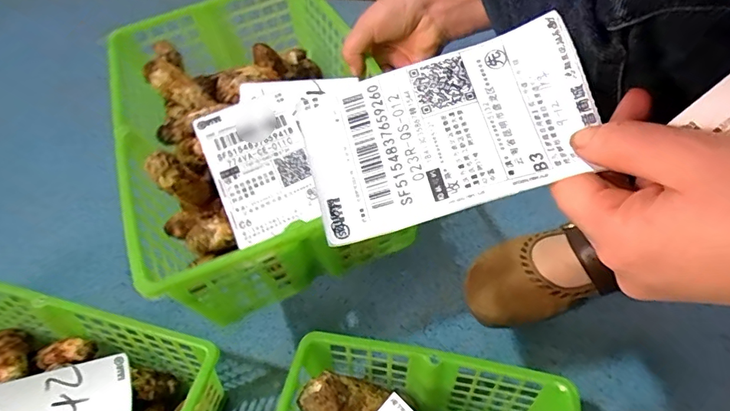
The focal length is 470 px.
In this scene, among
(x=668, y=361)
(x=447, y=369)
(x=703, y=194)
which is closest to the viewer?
(x=703, y=194)

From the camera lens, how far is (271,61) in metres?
0.469

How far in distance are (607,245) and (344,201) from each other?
108 mm

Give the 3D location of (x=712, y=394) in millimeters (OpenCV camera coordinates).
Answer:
(328, 178, 434)

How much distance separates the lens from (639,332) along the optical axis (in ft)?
1.546

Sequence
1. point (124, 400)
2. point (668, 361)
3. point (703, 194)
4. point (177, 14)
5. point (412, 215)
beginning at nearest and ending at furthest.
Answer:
1. point (703, 194)
2. point (412, 215)
3. point (124, 400)
4. point (668, 361)
5. point (177, 14)

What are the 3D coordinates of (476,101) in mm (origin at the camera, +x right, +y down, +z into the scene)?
(51, -47, 213)

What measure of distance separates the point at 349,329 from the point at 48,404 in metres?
0.269

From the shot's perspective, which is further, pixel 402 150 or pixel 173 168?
pixel 173 168

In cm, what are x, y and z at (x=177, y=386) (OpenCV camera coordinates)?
(-17.9, 17.3, 45.2)

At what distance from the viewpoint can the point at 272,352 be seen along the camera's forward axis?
487 mm

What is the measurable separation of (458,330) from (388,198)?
32.4 centimetres

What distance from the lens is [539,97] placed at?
0.697 ft

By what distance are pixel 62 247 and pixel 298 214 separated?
434 millimetres

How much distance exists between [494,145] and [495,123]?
0.037 feet

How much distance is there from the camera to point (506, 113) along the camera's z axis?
21.0 centimetres

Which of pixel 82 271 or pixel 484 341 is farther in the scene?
pixel 82 271

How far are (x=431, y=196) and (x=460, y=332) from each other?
1.059 ft

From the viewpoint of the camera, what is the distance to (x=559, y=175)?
0.199m

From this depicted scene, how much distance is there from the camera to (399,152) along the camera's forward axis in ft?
0.700

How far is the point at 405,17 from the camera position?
385 millimetres

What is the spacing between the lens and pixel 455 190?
0.664ft

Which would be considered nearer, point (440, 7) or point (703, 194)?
point (703, 194)
